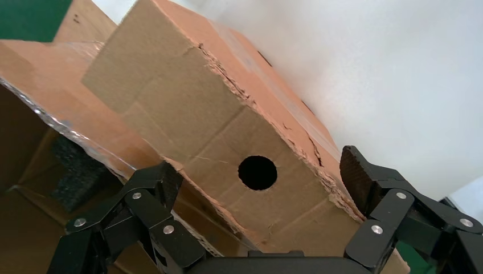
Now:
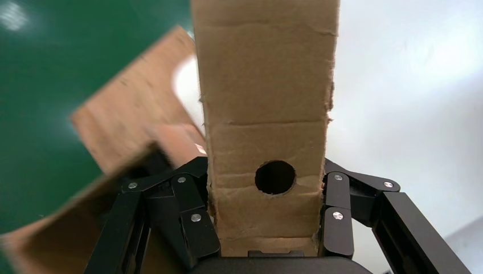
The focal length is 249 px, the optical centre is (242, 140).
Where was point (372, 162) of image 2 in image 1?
[408, 48]
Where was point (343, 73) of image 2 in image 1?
out of view
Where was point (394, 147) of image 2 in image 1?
[446, 12]
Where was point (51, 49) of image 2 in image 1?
out of view
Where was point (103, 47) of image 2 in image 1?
out of view
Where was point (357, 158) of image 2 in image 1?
[383, 47]
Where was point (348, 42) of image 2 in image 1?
out of view
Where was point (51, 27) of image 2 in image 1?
out of view
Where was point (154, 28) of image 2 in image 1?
out of view
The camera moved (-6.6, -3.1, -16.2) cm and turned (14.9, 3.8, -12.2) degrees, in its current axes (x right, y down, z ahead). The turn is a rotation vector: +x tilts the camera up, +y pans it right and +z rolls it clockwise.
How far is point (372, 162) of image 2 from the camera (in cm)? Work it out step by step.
In image 1: (408, 48)
Lens distortion: small
Corrected for the turn = (408, 48) rotated by (-14.9, -3.8, 12.2) degrees = (387, 150)
Disparity in x = 387 − 372 = 15 px
Pixels from centre = 387 − 242 = 145 px
Depth = (focal length × move right − pixels from centre × move ahead) ÷ disparity = (249 × (-6.6) − 145 × (-16.2)) ÷ 15 = (-1643.4 − (-2349)) ÷ 15 = 705.6 ÷ 15 = 47.0 cm
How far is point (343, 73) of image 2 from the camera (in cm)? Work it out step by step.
In image 1: out of view, so can't triangulate
Estimated depth ≈ 47.2 cm
